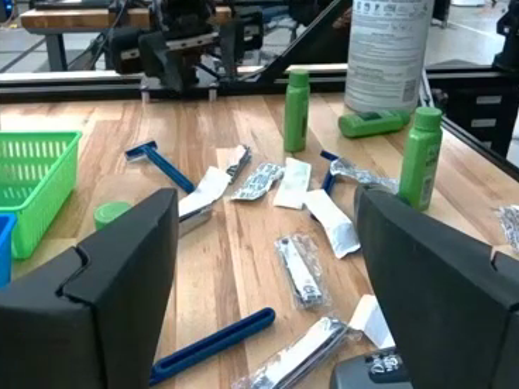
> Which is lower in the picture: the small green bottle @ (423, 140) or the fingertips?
The fingertips.
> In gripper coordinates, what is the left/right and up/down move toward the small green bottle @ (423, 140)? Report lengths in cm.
Right: 15.7 cm, down: 8.1 cm.
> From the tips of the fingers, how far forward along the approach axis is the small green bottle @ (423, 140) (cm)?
Around 28.0 cm.
